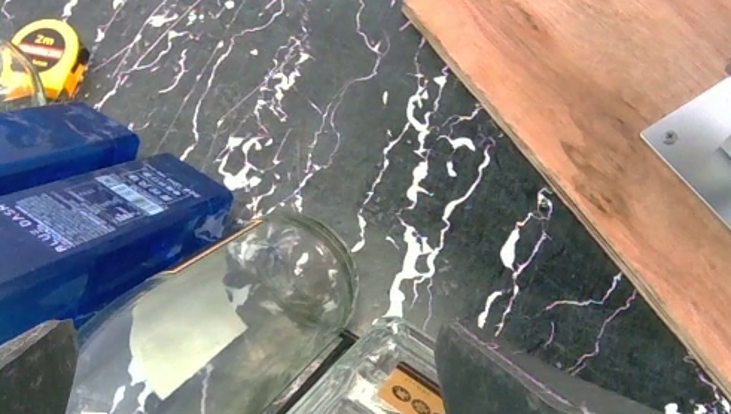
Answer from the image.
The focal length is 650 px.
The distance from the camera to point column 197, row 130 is 45 cm.
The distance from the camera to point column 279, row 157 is 44 cm.
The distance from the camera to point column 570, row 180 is 42 cm.
